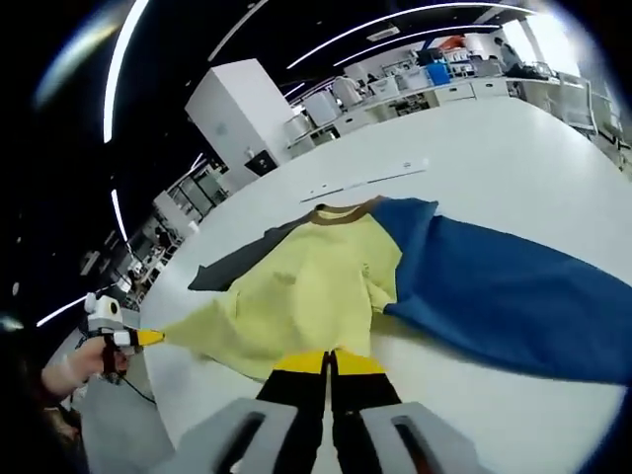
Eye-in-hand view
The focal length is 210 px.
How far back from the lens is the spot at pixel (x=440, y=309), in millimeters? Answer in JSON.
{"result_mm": 141}
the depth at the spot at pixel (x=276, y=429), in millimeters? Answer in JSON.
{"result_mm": 44}
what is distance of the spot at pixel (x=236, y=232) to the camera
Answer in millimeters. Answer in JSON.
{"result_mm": 629}
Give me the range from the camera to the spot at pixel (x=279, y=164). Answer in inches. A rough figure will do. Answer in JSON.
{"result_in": 103}
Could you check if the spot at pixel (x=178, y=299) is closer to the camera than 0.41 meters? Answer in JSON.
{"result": false}
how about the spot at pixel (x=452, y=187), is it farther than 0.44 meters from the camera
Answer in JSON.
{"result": false}
